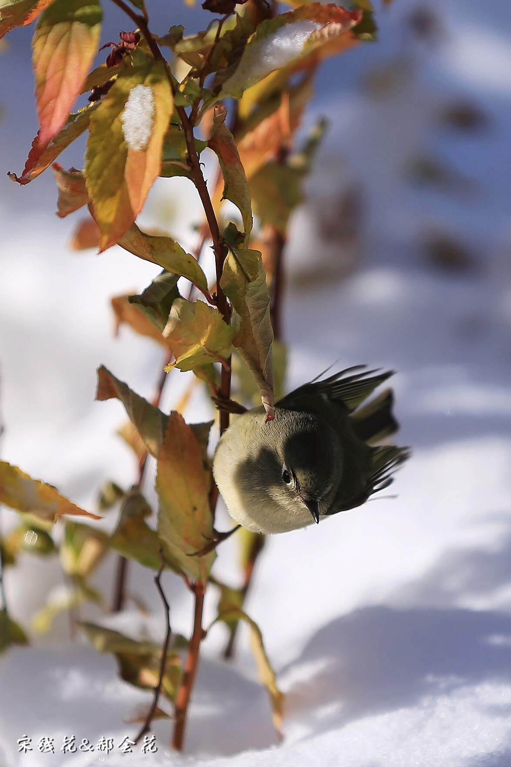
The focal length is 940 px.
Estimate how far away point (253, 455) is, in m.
0.326
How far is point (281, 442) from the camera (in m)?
0.323
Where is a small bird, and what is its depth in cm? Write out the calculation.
Position in the image: (308, 454)
Opposite edges: (225, 500), (392, 403)
Apparent size = √((392 − 225)² + (500 − 403)²) = 193 px
Real size ≈ 6.7 cm
Distance = focal length × real size ÷ apparent size = 940 × 6.7 ÷ 193 = 32.6 cm
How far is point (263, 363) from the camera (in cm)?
30.1
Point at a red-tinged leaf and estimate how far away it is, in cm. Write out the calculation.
Position in the image: (122, 141)
Opposite edges: (101, 250), (151, 61)
Apparent size = √((151 − 101)² + (250 − 61)²) = 196 px
Real size ≈ 5.5 cm
Distance = focal length × real size ÷ apparent size = 940 × 5.5 ÷ 196 = 26.4 cm
